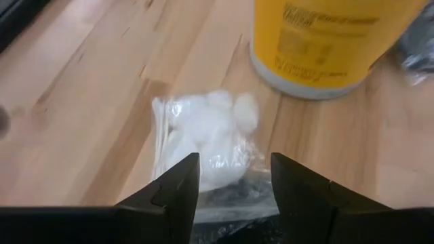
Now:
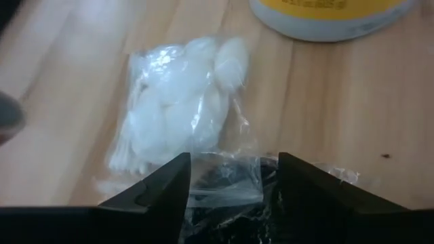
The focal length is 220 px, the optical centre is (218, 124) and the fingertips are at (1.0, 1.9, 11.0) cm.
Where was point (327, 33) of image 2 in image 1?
[306, 94]
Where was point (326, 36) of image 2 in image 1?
[305, 95]
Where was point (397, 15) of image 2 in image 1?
[349, 89]
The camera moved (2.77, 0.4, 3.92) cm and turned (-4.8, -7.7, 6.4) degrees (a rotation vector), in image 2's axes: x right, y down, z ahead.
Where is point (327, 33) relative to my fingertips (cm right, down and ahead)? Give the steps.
Match in image 1: (306, 94)
Lens distortion: small
Corrected for the turn = (306, 94) rotated by (4.8, 7.7, -6.4) degrees = (339, 60)
Shift in y = 60 - 33 = 27 px
Pixels from centre = 60 - 124 = -64 px
Depth = (focal length · move down - pixels from centre · move ahead) / shift = (220 · 0.4 - (-64) · 3.92) / 27 = (88 - (-250.88)) / 27 = 338.88 / 27 = 12.6 cm
Right of the camera = (x - centre x) · depth / focal length = (327 - 218) · 12.6 / 220 = 6.2 cm
Down from the camera = (y - centre y) · depth / focal length = (33 - 124) · 12.6 / 220 = -5.2 cm
From the fingertips = (right, down, depth) - fingertips = (6.2, -5.2, 12.6) - (1.0, 1.9, 11.0) = (5.2, -7.1, 1.6) cm
Would closing now pinch that exact spot? no
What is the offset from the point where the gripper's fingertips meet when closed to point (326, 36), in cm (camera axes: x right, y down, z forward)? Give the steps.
Match in image 1: (305, 95)
Lens distortion: small
Corrected for the turn = (305, 95) rotated by (4.8, 7.7, -6.4) degrees = (338, 61)
Shift in y = 61 - 36 = 25 px
Pixels from centre = 61 - 124 = -63 px
Depth = (focal length · move down - pixels from centre · move ahead) / shift = (220 · 0.4 - (-63) · 3.92) / 25 = (88 - (-246.96)) / 25 = 334.96 / 25 = 13.4 cm
Right of the camera = (x - centre x) · depth / focal length = (326 - 218) · 13.4 / 220 = 6.6 cm
Down from the camera = (y - centre y) · depth / focal length = (36 - 124) · 13.4 / 220 = -5.4 cm
From the fingertips = (right, down, depth) - fingertips = (6.6, -5.4, 13.4) - (1.0, 1.9, 11.0) = (5.6, -7.3, 2.4) cm
Would closing now pinch that exact spot? no
